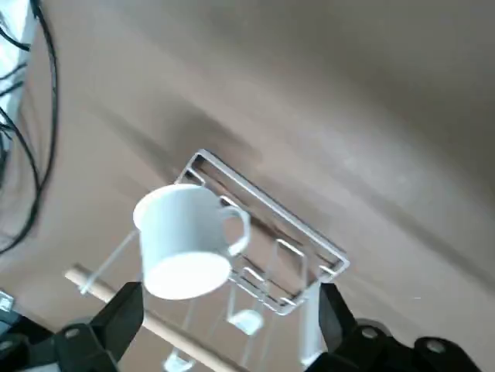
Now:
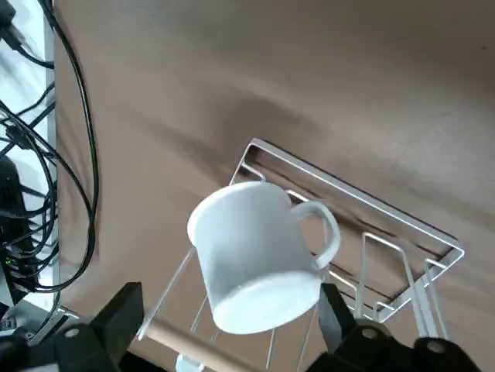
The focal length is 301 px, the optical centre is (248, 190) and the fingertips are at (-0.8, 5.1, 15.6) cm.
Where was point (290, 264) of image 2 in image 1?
[207, 247]
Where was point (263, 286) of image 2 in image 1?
[186, 258]
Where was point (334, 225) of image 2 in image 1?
[247, 226]
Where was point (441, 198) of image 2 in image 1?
[337, 219]
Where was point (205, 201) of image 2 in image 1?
[152, 193]
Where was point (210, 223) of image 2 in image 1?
[154, 210]
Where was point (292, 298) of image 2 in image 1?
[205, 272]
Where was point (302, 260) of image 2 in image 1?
[216, 246]
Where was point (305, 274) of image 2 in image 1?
[218, 256]
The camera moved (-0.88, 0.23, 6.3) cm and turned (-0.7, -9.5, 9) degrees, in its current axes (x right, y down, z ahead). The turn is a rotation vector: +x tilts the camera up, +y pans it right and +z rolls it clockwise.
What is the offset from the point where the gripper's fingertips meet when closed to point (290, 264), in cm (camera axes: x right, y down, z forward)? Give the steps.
In image 1: (207, 247)
Lens distortion: small
Without the rotation = (207, 247) rotated by (0.7, 9.5, -9) degrees = (266, 245)
Disparity in x = 266 - 290 = -24 px
Pixels from centre = 266 - 248 = 18 px
Depth = (focal length · move right - pixels from centre · move ahead) / disparity = (301 · (-0.88) - 18 · 6.3) / (-24) = (-264.88 - 113.4) / (-24) = -378.28 / (-24) = 15.8 cm
Right of the camera = (x - centre x) · depth / focal length = (290 - 248) · 15.8 / 301 = 2.2 cm
Down from the camera = (y - centre y) · depth / focal length = (264 - 190) · 15.8 / 301 = 3.9 cm
From the fingertips = (right, down, depth) - fingertips = (2.2, 3.9, 15.8) - (-0.8, 5.1, 15.6) = (3.0, -1.2, 0.2) cm
Between the fingers? maybe
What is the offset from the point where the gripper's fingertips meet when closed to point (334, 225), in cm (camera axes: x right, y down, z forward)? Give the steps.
In image 1: (247, 226)
Lens distortion: small
Without the rotation = (247, 226) rotated by (0.7, 9.5, -9) degrees = (303, 219)
Disparity in x = 303 - 334 = -31 px
Pixels from centre = 303 - 248 = 55 px
Depth = (focal length · move right - pixels from centre · move ahead) / disparity = (301 · (-0.88) - 55 · 6.3) / (-31) = (-264.88 - 346.5) / (-31) = -611.38 / (-31) = 19.7 cm
Right of the camera = (x - centre x) · depth / focal length = (334 - 248) · 19.7 / 301 = 5.6 cm
Down from the camera = (y - centre y) · depth / focal length = (225 - 190) · 19.7 / 301 = 2.3 cm
From the fingertips = (right, down, depth) - fingertips = (5.6, 2.3, 19.7) - (-0.8, 5.1, 15.6) = (6.4, -2.8, 4.1) cm
Between the fingers? no
